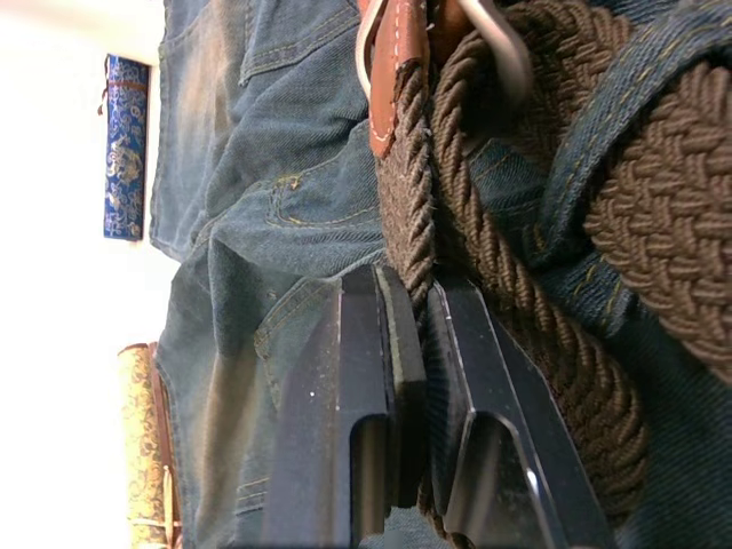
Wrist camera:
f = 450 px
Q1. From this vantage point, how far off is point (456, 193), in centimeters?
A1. I'd estimate 8.4 centimeters.

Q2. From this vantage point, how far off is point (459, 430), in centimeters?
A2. I'd estimate 6.0 centimeters.

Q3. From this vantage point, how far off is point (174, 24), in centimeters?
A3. I'd estimate 40.7 centimeters.

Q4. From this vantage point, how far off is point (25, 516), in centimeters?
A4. I'd estimate 43.8 centimeters.

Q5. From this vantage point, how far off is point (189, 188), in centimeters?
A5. I'd estimate 37.6 centimeters.

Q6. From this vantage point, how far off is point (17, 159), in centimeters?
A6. I'd estimate 52.5 centimeters.

